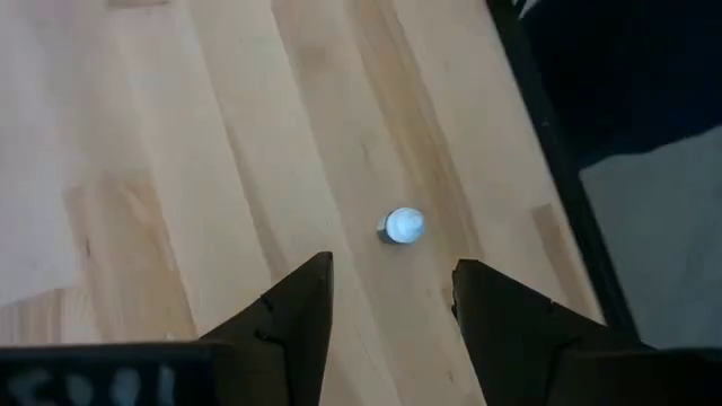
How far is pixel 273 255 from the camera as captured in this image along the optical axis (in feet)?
0.658

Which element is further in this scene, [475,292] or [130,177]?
[130,177]

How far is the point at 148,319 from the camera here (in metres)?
0.185

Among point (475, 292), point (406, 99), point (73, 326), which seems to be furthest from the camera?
point (406, 99)

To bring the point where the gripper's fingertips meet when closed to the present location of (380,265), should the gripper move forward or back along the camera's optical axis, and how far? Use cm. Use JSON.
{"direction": "forward", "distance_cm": 10.0}

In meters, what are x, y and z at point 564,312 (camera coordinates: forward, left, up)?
(0.071, -0.039, -0.021)

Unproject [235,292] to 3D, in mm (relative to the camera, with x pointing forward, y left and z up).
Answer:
(195, 69, -46)

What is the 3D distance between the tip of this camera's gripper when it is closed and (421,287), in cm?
10.9

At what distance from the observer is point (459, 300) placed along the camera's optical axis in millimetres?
100

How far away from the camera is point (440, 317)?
0.694ft

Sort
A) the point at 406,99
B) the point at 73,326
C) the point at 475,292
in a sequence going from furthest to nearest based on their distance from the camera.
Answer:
the point at 406,99 > the point at 73,326 > the point at 475,292

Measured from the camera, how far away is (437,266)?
0.216 metres

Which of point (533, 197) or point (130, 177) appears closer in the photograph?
point (130, 177)

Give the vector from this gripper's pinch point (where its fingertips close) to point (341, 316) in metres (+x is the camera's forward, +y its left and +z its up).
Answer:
(0.093, 0.023, -0.042)

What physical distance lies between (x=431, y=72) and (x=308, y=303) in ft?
0.656

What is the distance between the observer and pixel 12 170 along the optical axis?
7.24 inches

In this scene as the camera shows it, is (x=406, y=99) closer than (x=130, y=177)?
No

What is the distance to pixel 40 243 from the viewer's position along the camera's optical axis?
0.181 meters

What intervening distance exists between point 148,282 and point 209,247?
3.4cm

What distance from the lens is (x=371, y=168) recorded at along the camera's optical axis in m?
0.217

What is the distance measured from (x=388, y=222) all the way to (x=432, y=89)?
0.341 ft

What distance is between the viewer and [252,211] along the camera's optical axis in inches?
7.94

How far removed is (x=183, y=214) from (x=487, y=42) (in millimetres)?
219

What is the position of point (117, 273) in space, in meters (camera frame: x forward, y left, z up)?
(0.186, 0.127, -0.034)

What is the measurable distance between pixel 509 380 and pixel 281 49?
0.209 metres

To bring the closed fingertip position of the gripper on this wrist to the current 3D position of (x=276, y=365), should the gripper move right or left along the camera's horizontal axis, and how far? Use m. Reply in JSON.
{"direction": "left", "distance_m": 0.023}

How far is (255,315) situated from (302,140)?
0.158 m
